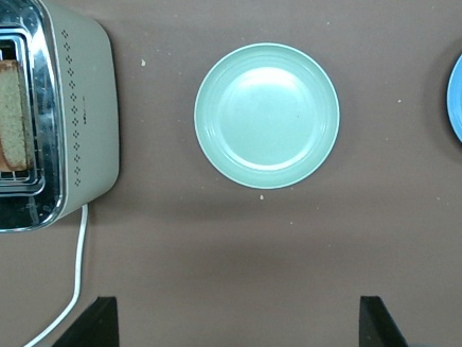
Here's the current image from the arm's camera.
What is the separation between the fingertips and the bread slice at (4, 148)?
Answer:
roughly 31.4 cm
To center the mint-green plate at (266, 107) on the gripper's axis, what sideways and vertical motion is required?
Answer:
1.0 cm right; 8.5 cm up
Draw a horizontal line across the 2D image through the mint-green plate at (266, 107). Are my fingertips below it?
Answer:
yes
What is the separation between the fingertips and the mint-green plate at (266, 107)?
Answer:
roughly 43.0 cm
